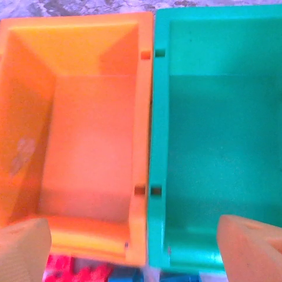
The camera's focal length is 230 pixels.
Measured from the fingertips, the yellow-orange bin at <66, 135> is 0.158 metres away.
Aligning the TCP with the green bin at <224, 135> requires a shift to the right.
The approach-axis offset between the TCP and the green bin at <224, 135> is 0.120 metres.
